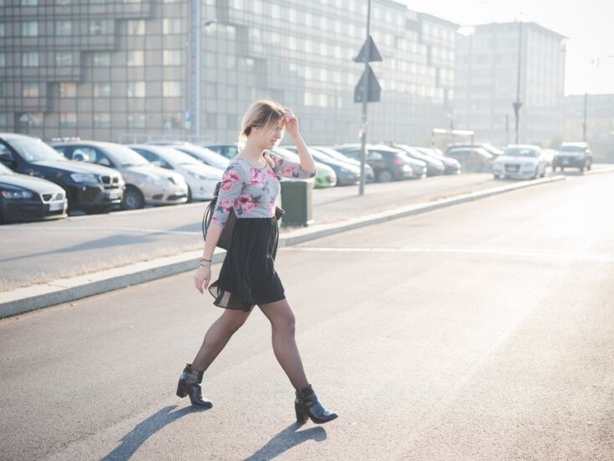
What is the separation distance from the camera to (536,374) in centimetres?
537

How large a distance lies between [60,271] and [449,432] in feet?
18.9

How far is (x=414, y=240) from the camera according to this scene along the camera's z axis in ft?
42.1

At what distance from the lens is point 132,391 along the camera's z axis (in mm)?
4977

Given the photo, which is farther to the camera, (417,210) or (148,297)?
(417,210)

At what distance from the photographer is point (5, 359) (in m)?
5.74

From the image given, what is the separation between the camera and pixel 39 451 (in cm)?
399

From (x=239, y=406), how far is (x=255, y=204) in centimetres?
118

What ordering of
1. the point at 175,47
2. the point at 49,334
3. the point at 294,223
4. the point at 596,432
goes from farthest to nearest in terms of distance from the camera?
the point at 175,47
the point at 294,223
the point at 49,334
the point at 596,432

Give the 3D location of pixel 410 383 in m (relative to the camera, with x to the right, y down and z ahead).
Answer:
(0.65, 0.96, 5.14)

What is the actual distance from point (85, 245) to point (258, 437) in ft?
24.1

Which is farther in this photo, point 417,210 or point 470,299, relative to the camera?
point 417,210

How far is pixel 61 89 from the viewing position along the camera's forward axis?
240 feet

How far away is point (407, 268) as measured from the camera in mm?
9844

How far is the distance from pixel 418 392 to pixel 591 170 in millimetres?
48019

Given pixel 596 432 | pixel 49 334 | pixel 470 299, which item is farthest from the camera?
pixel 470 299

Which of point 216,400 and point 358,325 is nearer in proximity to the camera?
point 216,400

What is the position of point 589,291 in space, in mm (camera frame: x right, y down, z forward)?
(2861, 616, 8359)

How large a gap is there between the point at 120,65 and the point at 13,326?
224 ft

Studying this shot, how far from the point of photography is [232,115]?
2926 inches

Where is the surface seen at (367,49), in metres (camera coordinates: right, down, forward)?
(1.51, -4.53, 20.59)

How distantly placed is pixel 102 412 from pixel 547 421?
2450mm

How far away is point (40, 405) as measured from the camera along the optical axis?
15.5 feet
